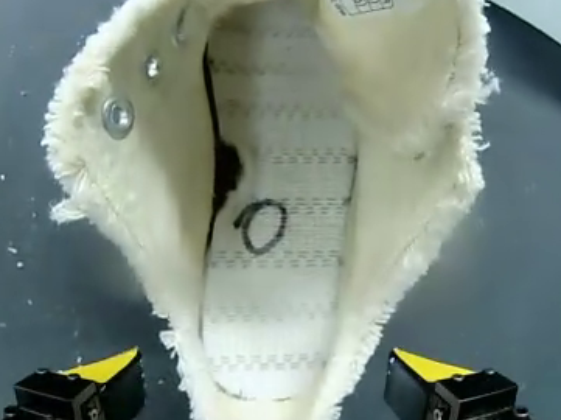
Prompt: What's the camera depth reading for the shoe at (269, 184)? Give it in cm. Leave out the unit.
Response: 15.8

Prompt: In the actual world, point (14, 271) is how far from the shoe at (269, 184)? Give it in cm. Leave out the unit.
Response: 15.2

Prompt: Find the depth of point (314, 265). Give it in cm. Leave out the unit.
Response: 15.4

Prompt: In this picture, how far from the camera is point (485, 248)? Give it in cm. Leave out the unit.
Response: 17.3

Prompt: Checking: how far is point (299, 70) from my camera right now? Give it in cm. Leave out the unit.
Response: 16.6

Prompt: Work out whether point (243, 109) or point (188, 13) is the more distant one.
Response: point (243, 109)

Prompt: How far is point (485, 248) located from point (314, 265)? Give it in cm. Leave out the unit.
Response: 11.2

